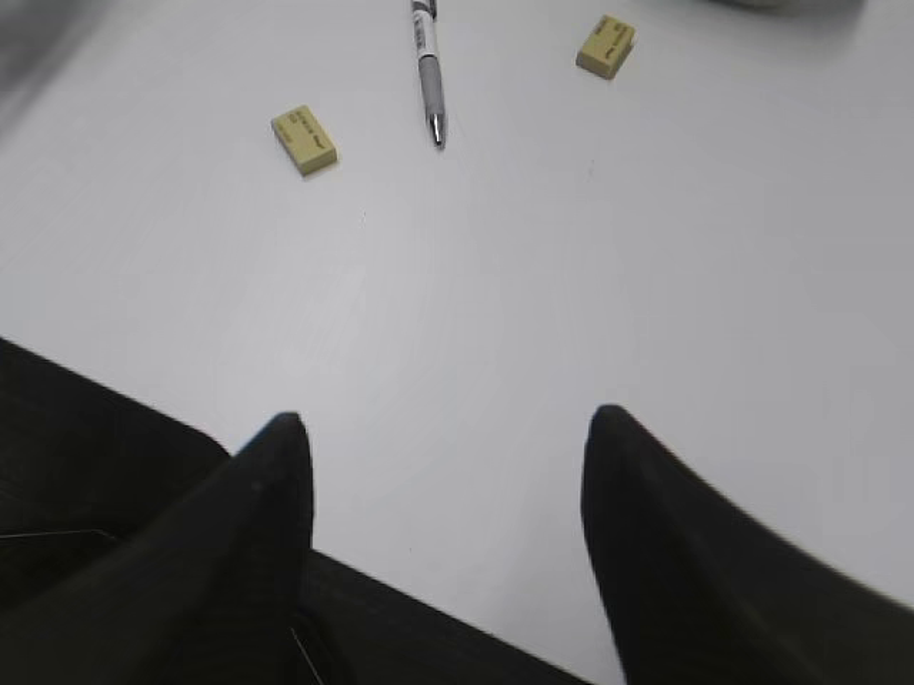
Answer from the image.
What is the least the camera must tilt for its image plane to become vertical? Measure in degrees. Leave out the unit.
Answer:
70
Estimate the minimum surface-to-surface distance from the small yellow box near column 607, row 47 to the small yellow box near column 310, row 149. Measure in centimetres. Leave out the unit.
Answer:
14.8
